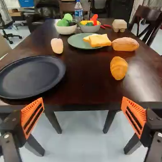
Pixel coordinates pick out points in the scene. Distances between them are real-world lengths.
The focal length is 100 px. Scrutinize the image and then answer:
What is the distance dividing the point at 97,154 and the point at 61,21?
97.9 centimetres

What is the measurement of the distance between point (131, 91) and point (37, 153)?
74.5cm

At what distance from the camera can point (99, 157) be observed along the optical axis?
28.60 inches

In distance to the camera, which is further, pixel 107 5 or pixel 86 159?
pixel 107 5

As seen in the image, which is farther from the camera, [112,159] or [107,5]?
[107,5]

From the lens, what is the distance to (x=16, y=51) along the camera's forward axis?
536mm

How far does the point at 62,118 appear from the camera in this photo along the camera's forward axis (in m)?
0.949

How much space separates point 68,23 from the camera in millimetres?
662

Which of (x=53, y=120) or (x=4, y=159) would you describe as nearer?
(x=4, y=159)

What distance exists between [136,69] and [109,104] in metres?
0.218

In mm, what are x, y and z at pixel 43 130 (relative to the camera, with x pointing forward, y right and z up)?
(875, -328, -427)

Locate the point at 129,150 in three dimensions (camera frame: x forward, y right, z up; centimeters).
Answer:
(67.5, 33.2, -47.3)

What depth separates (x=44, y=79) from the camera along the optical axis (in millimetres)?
354

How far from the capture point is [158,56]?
0.474 meters

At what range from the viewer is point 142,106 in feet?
0.963

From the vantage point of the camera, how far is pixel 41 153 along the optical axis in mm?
718

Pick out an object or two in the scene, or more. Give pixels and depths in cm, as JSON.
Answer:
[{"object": "oval tan bread loaf", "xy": [125, 44], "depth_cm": 49.8}, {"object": "empty round black plate", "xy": [28, 77], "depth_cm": 36.7}, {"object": "dark brown wooden table", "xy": [82, 86], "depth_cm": 33.2}, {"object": "golden-brown ridged croissant", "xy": [119, 68], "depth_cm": 34.9}, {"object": "round green plate", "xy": [77, 43], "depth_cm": 59.4}]

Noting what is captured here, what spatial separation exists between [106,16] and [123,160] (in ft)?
12.535
